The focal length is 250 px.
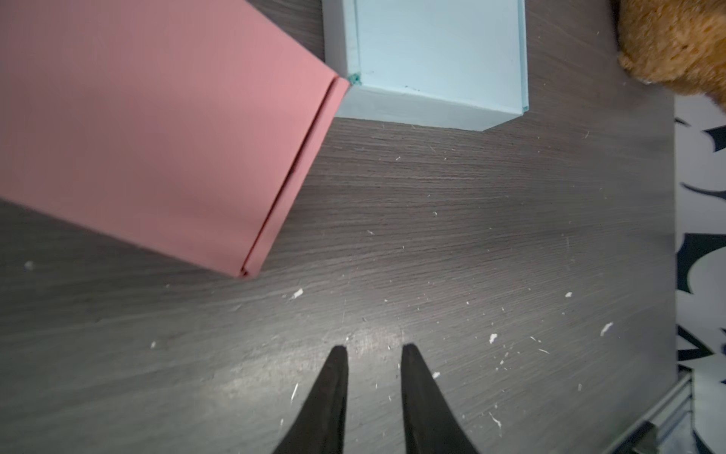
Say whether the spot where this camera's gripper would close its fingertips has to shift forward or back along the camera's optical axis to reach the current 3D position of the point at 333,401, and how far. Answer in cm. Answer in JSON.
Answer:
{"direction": "back", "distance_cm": 2.5}

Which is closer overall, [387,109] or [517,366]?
[387,109]

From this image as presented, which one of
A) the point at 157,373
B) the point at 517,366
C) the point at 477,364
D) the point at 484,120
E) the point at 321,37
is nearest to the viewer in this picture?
the point at 157,373

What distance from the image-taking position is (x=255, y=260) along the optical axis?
0.368 feet

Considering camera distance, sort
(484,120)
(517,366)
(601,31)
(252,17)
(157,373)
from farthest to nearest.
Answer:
(601,31), (517,366), (484,120), (157,373), (252,17)

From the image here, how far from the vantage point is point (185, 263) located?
0.13 m

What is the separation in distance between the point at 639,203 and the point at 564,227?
0.729 ft

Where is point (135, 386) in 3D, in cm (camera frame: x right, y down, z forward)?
(-11.6, 7.8, 12.5)

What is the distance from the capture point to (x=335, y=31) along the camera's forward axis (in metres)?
0.14

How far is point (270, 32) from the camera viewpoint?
0.358ft

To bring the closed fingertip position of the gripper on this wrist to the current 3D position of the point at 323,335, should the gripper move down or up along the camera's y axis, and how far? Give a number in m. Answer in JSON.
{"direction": "down", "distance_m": 0.022}

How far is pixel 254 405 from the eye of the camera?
0.15 metres

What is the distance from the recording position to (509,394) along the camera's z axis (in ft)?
0.84

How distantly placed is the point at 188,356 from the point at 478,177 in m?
0.24

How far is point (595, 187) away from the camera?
13.19 inches

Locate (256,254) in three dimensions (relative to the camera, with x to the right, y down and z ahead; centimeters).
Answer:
(-5.1, 1.6, 11.2)

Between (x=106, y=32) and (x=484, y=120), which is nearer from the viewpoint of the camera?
(x=106, y=32)

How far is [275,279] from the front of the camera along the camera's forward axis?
0.15 meters

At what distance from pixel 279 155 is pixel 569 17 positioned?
0.39 meters

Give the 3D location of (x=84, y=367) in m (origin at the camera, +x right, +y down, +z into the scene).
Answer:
(-0.132, 0.065, 0.117)

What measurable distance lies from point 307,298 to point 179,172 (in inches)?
3.85

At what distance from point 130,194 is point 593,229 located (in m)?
0.45

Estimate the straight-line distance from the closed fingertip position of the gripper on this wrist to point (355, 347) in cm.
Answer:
9.2

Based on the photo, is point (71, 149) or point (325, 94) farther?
point (325, 94)

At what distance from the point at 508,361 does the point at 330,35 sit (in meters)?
0.30

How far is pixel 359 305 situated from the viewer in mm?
180

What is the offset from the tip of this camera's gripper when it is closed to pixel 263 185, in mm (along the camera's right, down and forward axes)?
(-47, -64, 18)
